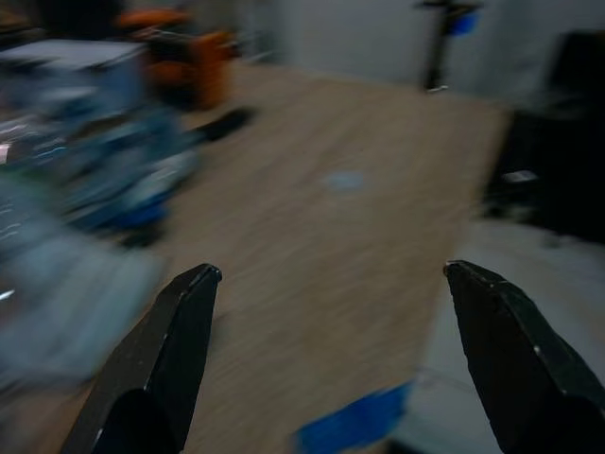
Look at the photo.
[request] depth of the spot at pixel x=195, y=345
Tell me briefly.
[reply] Depth: 3.4 inches.
[request] Report the depth value at the spot at pixel x=288, y=340. Tell me briefly.
[reply] Close to 8.3 inches.
[request] Now determine: the spot at pixel x=150, y=257 or the spot at pixel x=374, y=335, which is farther from the camera? Answer in a sentence.
[reply] The spot at pixel x=150, y=257 is more distant.
